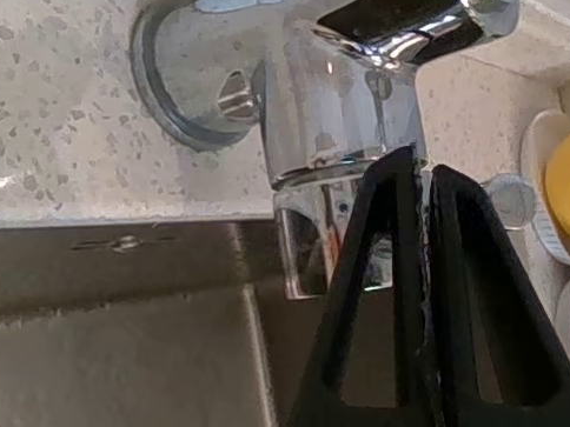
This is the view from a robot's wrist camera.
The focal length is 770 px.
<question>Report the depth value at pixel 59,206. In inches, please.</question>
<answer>~8.9 in</answer>
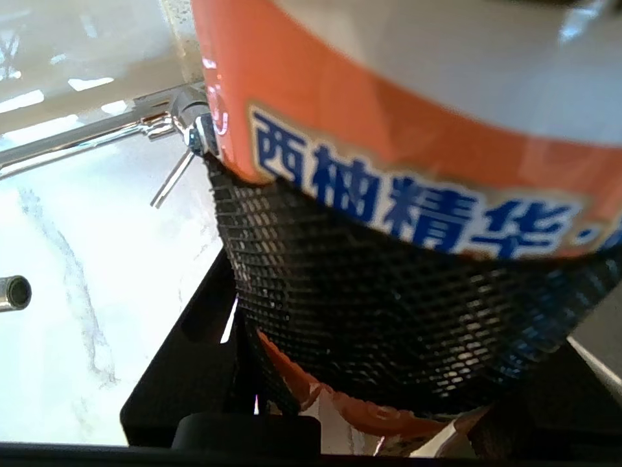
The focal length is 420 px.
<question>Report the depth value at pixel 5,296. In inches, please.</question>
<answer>~10.8 in</answer>
